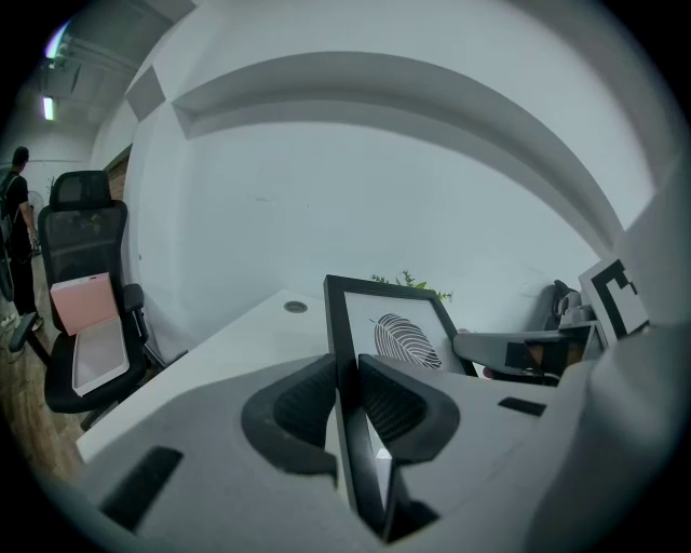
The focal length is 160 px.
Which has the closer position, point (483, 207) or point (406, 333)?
point (406, 333)

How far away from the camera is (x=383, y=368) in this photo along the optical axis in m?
0.087

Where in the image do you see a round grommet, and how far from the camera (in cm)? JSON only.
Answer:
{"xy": [295, 307], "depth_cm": 45.3}

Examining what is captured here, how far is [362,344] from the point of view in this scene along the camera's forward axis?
127 mm

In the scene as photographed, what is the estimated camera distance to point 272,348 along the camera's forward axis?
286 mm

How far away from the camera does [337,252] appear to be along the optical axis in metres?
0.504

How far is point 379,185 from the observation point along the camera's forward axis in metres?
0.440

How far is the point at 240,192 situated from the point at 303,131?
0.309m

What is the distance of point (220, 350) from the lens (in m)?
0.238

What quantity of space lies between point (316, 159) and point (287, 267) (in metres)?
0.365

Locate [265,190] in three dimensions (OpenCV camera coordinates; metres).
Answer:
(-0.268, -0.288, 0.486)

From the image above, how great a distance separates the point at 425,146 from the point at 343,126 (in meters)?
0.260

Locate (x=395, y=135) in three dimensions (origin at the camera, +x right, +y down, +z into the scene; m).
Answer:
(0.156, -0.425, 0.393)

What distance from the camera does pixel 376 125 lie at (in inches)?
15.45

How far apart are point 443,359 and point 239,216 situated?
685 millimetres

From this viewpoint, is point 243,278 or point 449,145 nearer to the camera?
point 449,145

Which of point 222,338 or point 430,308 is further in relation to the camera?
point 222,338

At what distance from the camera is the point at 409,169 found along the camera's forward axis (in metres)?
0.416
